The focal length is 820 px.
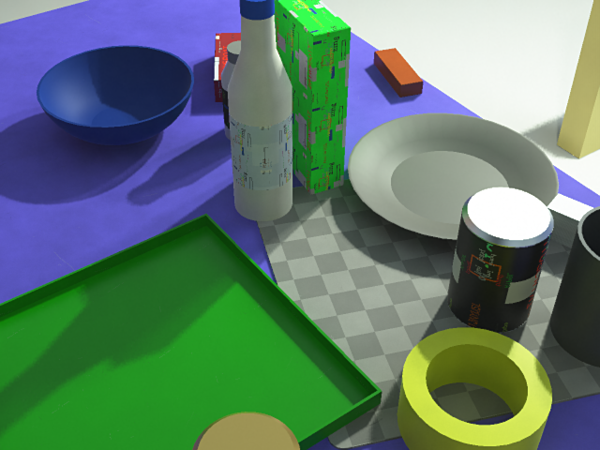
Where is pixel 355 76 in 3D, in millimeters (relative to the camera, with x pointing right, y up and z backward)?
(71, 190, -1049)

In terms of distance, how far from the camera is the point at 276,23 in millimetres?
813

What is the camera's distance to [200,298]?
74.5 cm

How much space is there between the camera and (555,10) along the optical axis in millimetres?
3191

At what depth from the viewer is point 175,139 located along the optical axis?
94.2 cm

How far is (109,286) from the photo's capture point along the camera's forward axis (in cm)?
75.6

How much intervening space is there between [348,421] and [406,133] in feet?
1.269

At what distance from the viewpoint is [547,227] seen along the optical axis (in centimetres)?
65.9

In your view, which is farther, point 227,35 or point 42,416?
point 227,35

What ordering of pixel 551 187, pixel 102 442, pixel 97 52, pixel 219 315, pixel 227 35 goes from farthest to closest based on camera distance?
pixel 227 35, pixel 97 52, pixel 551 187, pixel 219 315, pixel 102 442

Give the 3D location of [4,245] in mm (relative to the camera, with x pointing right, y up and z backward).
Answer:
(-290, -20, -806)

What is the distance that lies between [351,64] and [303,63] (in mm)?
305

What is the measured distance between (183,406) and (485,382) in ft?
0.804

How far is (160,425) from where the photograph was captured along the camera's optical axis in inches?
25.25

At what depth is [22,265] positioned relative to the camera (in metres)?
0.784

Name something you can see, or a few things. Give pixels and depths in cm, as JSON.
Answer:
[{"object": "bowl", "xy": [116, 93], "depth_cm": 99.7}]

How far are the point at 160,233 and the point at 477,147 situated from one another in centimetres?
36.6

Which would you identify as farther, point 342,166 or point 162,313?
point 342,166
